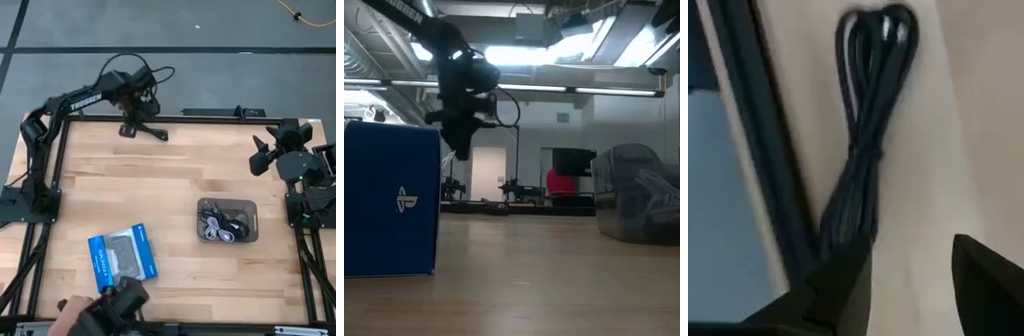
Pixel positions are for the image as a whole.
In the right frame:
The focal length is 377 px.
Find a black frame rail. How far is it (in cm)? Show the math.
Position in the image: (766, 171)
Opposite edges: (744, 130), (784, 119)
Size in pixels = √((784 - 744)² + (130 - 119)²) = 41 px
Physical size ≈ 2.5 cm
Depth = focal length · physical size / size in pixels = 377 · 2.5 / 41 = 23.0 cm
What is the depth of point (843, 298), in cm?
6.7
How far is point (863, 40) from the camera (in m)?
0.208
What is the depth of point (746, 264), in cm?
137.8
